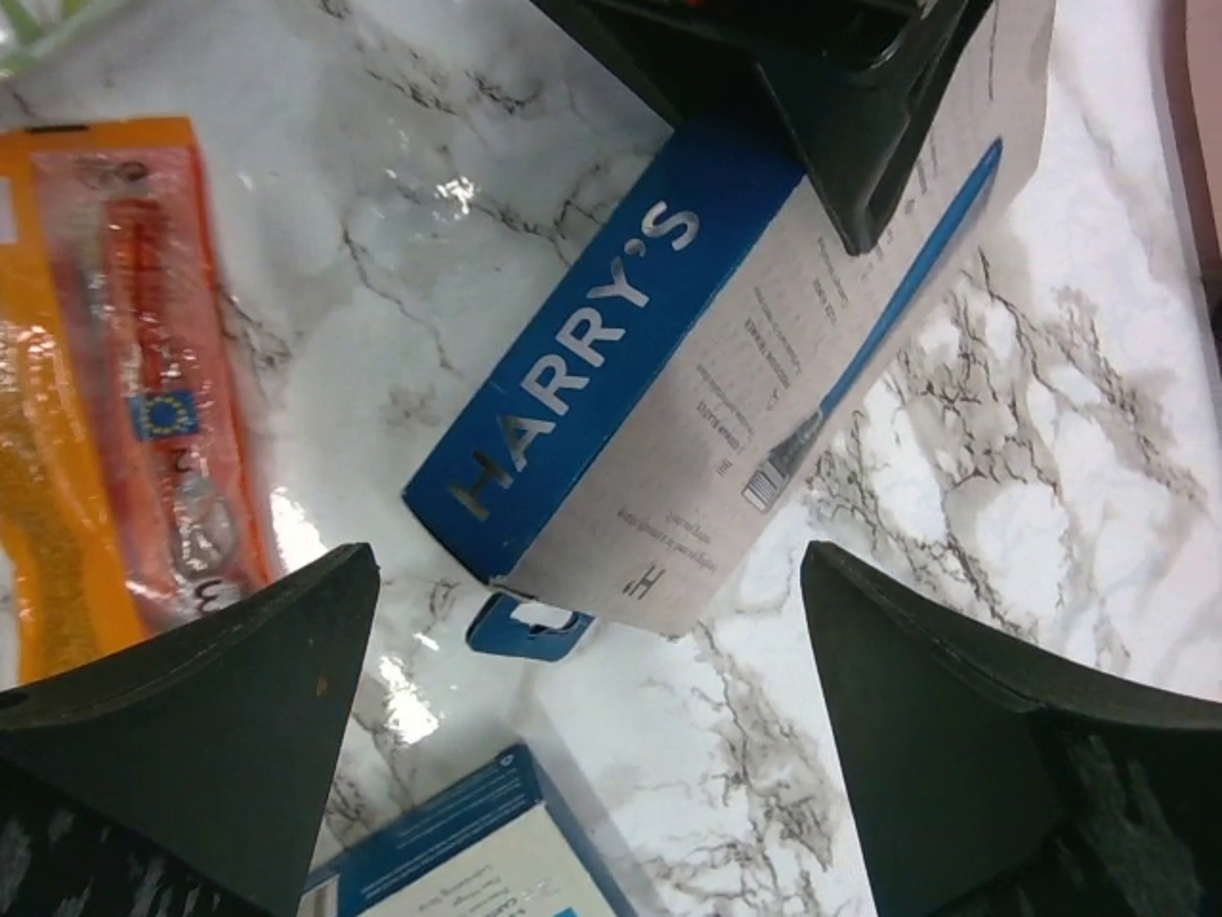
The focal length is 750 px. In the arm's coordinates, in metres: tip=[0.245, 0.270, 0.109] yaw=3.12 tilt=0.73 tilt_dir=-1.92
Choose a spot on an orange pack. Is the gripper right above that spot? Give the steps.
Orange pack: at (128, 533)
Spot straight below the gripper: (582, 557)
Offset right in the picture ≈ -0.102 m
Offset up in the picture ≈ -0.004 m
Picture right, in the arm's axes = (cos(yaw), sin(yaw)) = (cos(3.12), sin(3.12)) = (-1.000, 0.022)
Picture up, in the arm's axes = (-sin(yaw), cos(yaw)) = (-0.022, -1.000)
Move = offset right × picture right + offset up × picture up = -0.102 × (-1.000, 0.022) + (-0.004) × (-0.022, -1.000) = (0.102, 0.002) m
Goal = tip + move = (0.245, 0.270) + (0.102, 0.002) = (0.347, 0.272) m
Length of the move = √(0.102² + 0.002²) = 0.102 m
Lined up (within 0.02 m)? 0.102 ≥ 0.02, so no
